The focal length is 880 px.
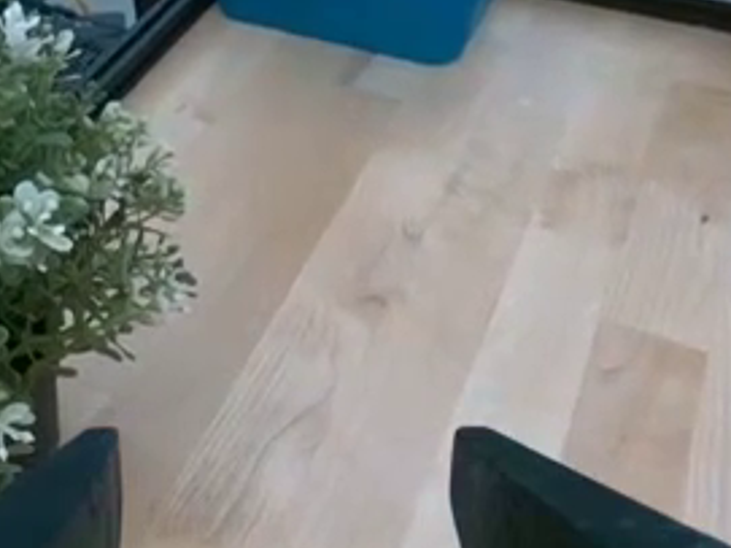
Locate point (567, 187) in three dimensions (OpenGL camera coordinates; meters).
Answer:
(0.106, 0.046, -0.500)

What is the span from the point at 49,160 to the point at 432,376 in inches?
8.52

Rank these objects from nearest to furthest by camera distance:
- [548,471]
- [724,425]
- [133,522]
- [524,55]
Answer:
1. [548,471]
2. [133,522]
3. [724,425]
4. [524,55]

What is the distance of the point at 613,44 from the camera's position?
60.0 cm

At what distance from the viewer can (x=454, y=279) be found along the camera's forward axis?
0.446 m

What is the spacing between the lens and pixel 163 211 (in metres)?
0.281

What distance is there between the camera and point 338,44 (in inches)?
23.00

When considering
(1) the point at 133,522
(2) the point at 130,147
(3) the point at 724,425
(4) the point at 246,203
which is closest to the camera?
(2) the point at 130,147

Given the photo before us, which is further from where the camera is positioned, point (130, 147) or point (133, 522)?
point (133, 522)

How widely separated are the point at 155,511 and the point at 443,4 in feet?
1.147

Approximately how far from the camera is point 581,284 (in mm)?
450

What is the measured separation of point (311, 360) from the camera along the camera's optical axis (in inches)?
15.83

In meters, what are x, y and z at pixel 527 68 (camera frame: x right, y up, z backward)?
(0.097, 0.127, -0.576)

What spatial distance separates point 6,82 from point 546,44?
438 mm

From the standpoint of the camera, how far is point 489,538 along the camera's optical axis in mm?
97

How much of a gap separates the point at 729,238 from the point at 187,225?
27.7cm

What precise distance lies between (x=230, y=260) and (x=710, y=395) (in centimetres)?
22.8

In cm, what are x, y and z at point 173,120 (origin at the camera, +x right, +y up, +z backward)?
(-11.6, 9.3, -51.9)

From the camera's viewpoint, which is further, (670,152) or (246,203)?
(670,152)

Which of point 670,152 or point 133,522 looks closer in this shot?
point 133,522

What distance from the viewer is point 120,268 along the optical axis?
25.4 centimetres

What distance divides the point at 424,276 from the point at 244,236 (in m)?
0.095

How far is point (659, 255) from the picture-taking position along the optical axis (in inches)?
18.48
